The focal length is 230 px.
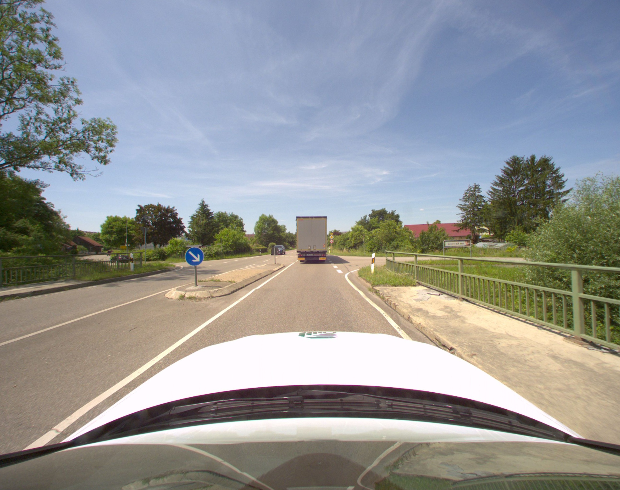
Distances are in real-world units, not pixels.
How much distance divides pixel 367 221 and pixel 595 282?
7387 centimetres

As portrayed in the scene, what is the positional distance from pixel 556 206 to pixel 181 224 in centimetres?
6471

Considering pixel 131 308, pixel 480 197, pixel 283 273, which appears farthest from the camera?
pixel 480 197

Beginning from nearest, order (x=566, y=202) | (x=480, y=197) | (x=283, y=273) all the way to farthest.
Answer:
(x=566, y=202)
(x=283, y=273)
(x=480, y=197)

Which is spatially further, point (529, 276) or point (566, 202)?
point (566, 202)

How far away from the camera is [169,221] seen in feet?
187

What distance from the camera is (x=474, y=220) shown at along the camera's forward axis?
77994 millimetres

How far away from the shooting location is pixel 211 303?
619cm

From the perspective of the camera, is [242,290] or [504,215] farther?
[504,215]

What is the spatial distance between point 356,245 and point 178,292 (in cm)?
3769

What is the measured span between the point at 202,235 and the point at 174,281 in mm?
59702

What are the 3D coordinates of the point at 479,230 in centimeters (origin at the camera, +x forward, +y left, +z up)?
(7463, -5305, 413)

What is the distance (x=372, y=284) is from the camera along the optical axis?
303 inches

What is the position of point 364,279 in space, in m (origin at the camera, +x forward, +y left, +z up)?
(9.19, -1.98, -1.39)

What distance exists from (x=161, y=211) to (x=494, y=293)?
212 ft

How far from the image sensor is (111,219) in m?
70.1

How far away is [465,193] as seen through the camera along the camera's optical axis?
79.1 m

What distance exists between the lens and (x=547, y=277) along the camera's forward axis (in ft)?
22.6

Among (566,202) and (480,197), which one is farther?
(480,197)

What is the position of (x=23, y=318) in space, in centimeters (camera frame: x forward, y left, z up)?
(490, 616, -156)

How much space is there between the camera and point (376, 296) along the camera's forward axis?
262 inches

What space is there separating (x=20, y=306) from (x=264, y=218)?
63.7 m

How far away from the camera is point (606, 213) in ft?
22.9
